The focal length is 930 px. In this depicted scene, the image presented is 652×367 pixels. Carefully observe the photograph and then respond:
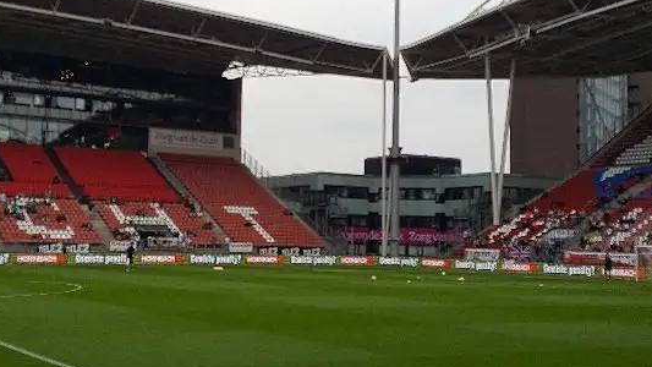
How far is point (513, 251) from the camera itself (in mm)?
52926

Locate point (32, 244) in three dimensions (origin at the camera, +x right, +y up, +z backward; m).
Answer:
(-16.52, -3.39, -52.33)

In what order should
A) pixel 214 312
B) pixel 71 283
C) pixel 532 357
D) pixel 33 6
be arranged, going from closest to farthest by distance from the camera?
pixel 532 357 → pixel 214 312 → pixel 71 283 → pixel 33 6

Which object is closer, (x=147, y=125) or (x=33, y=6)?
(x=33, y=6)

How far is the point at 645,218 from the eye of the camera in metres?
52.7

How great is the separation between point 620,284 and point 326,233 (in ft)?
140

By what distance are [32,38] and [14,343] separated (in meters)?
49.2

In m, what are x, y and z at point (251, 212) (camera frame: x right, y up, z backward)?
(-5.20, -1.98, -64.91)

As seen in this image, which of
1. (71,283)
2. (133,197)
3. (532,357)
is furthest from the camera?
(133,197)

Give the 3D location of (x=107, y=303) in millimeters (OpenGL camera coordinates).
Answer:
(-5405, -2962, -23070)

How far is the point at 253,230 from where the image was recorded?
6207cm

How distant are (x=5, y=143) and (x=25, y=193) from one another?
6775 mm

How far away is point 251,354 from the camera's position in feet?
48.2

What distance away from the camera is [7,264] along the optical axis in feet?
144

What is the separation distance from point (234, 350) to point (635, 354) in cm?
655

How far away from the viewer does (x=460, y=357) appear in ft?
48.3

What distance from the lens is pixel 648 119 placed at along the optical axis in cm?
6765

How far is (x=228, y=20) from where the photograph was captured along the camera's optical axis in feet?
181

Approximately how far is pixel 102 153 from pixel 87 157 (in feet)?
5.16

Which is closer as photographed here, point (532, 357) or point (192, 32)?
point (532, 357)

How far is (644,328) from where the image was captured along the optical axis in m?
19.7

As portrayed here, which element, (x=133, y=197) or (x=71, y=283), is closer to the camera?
(x=71, y=283)

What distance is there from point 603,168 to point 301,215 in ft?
76.9
